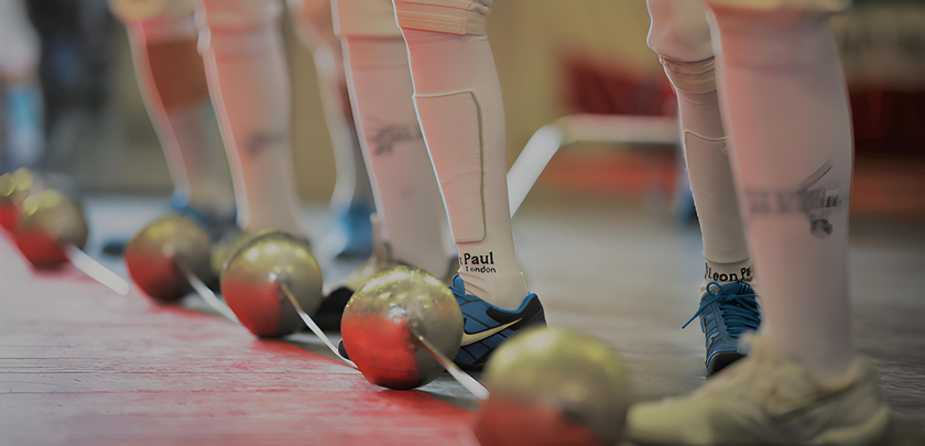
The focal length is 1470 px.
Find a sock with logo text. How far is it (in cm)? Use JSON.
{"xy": [468, 158], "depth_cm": 191.8}
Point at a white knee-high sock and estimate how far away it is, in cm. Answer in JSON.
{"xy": [792, 175], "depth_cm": 155.0}
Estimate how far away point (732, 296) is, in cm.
192.1
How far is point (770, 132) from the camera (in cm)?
154.6
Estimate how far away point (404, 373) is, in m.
1.759
